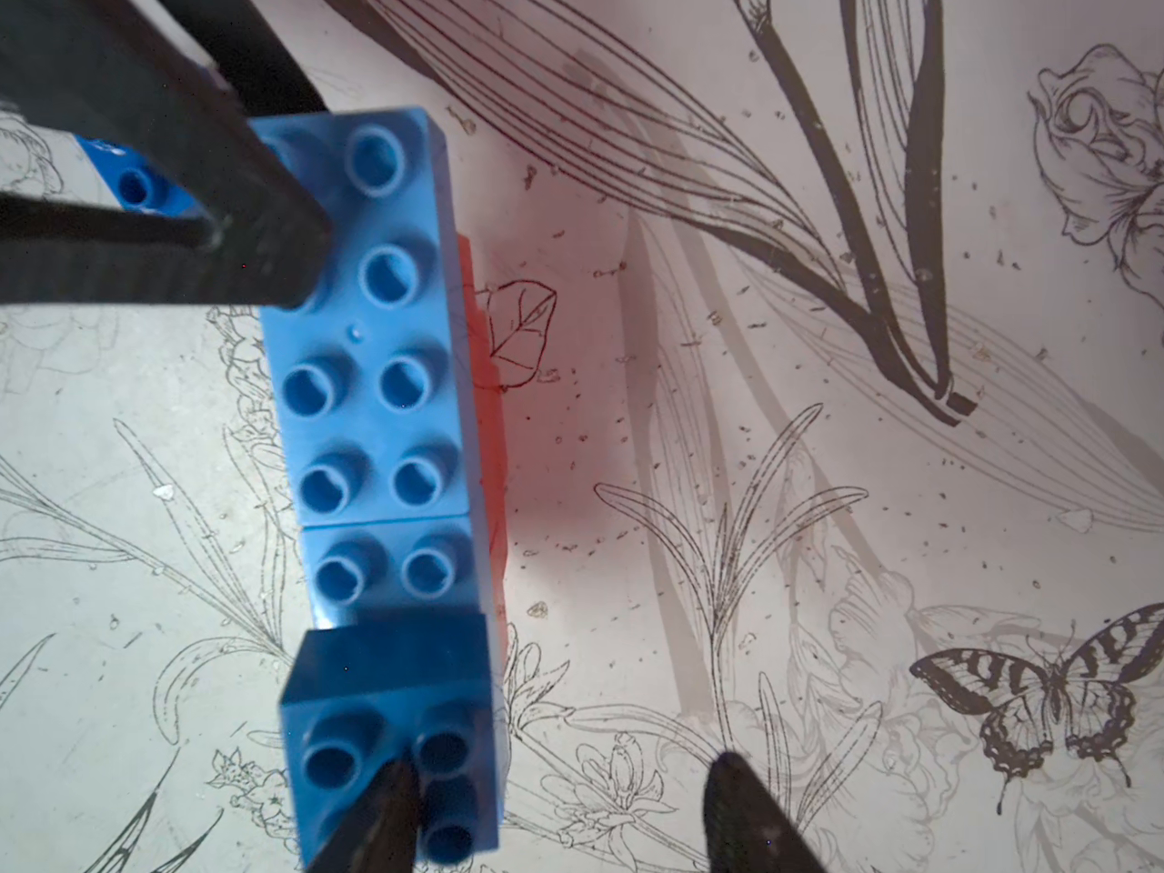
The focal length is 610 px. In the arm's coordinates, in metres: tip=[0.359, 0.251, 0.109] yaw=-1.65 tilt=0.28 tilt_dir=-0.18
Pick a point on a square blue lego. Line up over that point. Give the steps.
Square blue lego: at (391, 691)
Spot straight below the gripper: (557, 551)
Gap right in the image ≈ -0.027 m
Gap up in the image ≈ 0.015 m (as if seen from straight overhead; perspective puts the point's pixel below the landing spot)
Image right, in the arm's axes = (cos(yaw), sin(yaw)) = (cos(-1.65), sin(-1.65)) = (-0.079, -0.997)
Image up, in the arm's axes = (-sin(yaw), cos(yaw)) = (0.997, -0.079)
Move = gap right × image right + gap up × image up = -0.027 × (-0.079, -0.997) + 0.015 × (0.997, -0.079) = (0.017, 0.026) m
Target = tip + move = (0.359, 0.251) + (0.017, 0.026) = (0.376, 0.277) m
Distance to move = √(0.017² + 0.026²) = 0.031 m
Lined up to begin with (within 0.02 m)? 0.031 ≥ 0.02, so no
